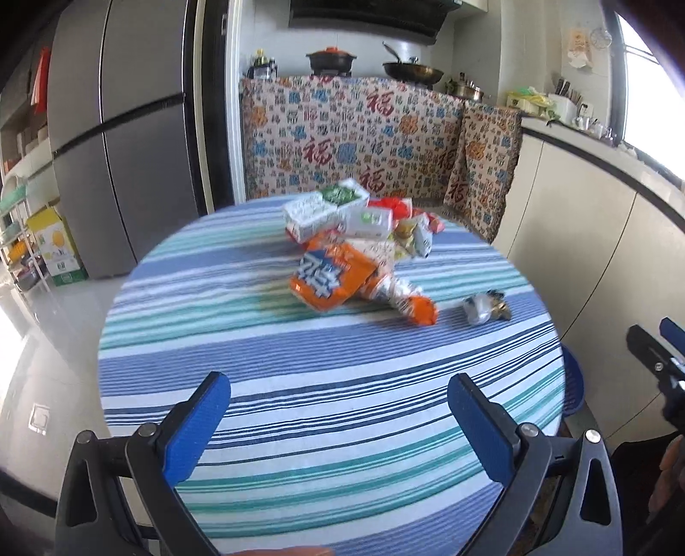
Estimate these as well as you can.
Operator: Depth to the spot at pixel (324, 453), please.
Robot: 17.1 centimetres
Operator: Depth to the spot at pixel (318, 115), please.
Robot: 83.7 centimetres
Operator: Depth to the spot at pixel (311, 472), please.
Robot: 15.9 centimetres
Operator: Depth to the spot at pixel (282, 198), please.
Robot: 54.9 centimetres
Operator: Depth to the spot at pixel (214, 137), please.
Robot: 76.2 centimetres
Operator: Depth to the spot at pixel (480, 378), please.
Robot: 22.7 centimetres
